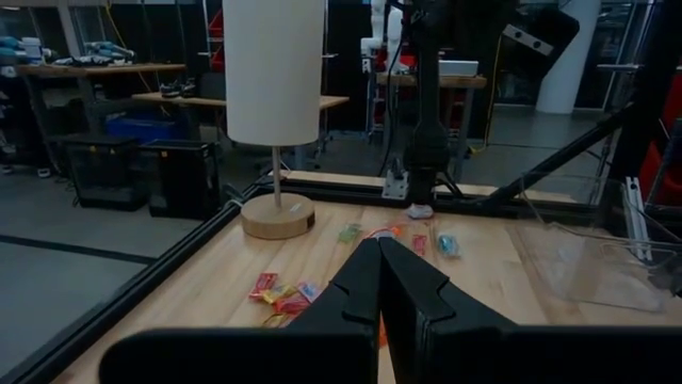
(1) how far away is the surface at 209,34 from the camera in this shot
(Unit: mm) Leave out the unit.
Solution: 3426
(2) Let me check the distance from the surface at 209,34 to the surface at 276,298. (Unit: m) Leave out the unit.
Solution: 3.670
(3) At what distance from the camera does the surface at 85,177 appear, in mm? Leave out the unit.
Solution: 2619
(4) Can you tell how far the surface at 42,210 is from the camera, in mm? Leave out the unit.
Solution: 2609
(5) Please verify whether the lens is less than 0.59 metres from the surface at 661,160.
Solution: No
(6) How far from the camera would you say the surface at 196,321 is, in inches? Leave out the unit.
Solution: 16.7
